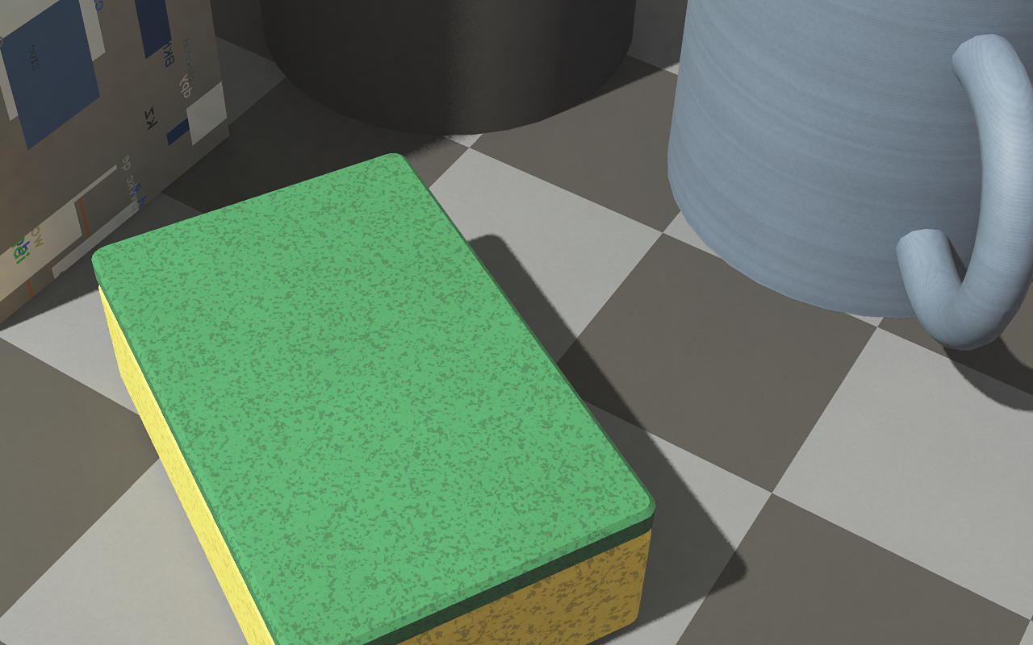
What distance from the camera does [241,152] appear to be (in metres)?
0.329

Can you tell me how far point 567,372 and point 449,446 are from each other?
5.8cm

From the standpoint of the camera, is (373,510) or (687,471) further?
(687,471)

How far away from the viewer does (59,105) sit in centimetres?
28.0

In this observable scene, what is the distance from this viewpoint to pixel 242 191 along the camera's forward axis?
321 millimetres

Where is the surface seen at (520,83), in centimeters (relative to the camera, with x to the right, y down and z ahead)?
(0.1, -5.1, 32.8)

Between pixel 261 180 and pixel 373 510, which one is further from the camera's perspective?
pixel 261 180

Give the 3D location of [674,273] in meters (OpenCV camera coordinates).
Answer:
(0.032, -0.010, 0.308)

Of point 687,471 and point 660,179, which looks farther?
point 660,179

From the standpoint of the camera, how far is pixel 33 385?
0.930ft

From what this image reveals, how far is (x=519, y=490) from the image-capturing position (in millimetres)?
230

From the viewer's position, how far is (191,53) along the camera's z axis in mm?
308

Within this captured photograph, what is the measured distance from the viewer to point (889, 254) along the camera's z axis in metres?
0.289

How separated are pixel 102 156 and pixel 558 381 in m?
0.110

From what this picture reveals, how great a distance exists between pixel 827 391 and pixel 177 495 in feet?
0.397

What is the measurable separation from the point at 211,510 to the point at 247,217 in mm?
60

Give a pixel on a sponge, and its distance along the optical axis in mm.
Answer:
(371,424), 238 mm

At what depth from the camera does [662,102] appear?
34.4cm
